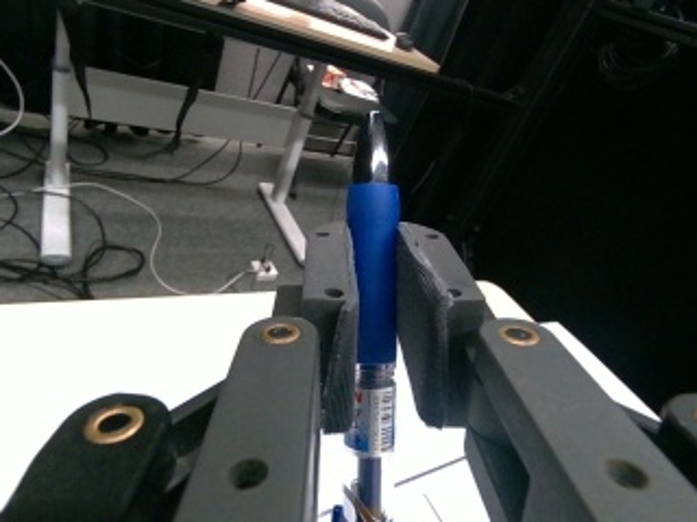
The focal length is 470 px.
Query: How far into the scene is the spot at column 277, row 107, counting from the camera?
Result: 160 cm.
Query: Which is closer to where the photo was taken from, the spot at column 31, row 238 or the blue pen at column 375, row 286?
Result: The blue pen at column 375, row 286.
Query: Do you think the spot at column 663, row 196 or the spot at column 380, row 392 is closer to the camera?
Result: The spot at column 380, row 392.
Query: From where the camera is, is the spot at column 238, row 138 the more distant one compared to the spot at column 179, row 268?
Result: Yes.
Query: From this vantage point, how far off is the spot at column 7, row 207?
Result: 130 cm.
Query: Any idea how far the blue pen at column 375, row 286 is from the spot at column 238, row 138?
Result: 164 cm.
